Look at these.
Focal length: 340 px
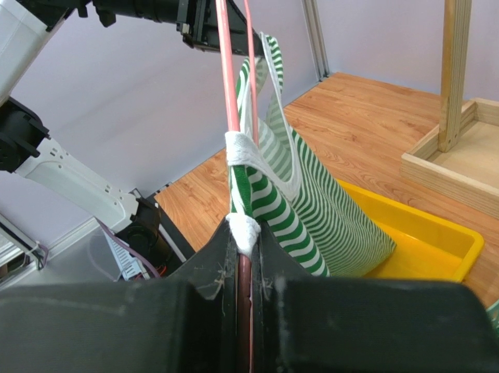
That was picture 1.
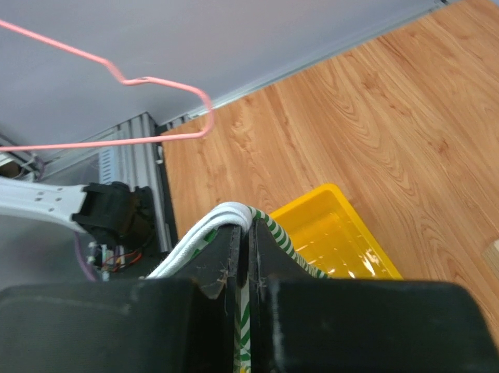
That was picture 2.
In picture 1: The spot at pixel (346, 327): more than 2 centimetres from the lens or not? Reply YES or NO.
YES.
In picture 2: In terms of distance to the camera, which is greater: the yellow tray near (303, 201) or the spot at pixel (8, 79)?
The spot at pixel (8, 79).
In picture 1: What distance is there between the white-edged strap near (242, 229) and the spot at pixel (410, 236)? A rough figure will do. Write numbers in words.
Fifty-four centimetres.
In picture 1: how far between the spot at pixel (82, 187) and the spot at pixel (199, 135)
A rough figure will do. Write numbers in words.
Fifty centimetres.
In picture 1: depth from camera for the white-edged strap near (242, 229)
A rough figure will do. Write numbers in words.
Eleven centimetres.
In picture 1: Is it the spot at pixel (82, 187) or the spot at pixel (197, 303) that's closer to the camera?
The spot at pixel (197, 303).
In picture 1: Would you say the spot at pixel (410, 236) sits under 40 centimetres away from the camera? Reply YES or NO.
NO.
